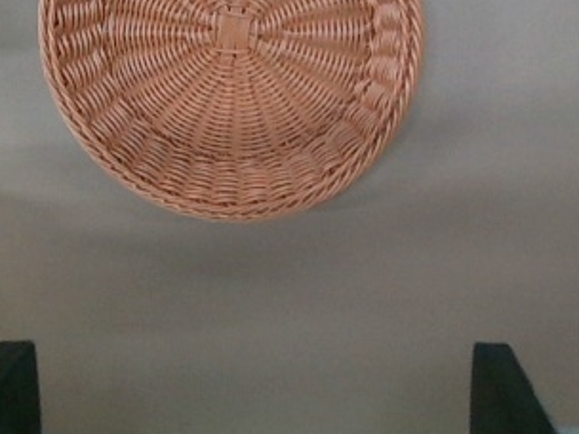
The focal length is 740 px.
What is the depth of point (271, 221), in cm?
65.0
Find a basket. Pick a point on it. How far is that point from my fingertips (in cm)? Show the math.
Where the fingertips would meet: at (260, 354), depth ≈ 16.3 cm
Basket: at (231, 33), depth ≈ 59.8 cm
Forward = object depth − fingertip depth = 59.8 − 16.3 = 43.5 cm
Right of the fingertips ≈ -5.6 cm
Down from the fingertips ≈ -12.1 cm
Distance = √(forward² + right² + down²) = √(43.5² + (-5.6)² + (-12.1)²) = 45.5 cm
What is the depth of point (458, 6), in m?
0.602
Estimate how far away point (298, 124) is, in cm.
61.1
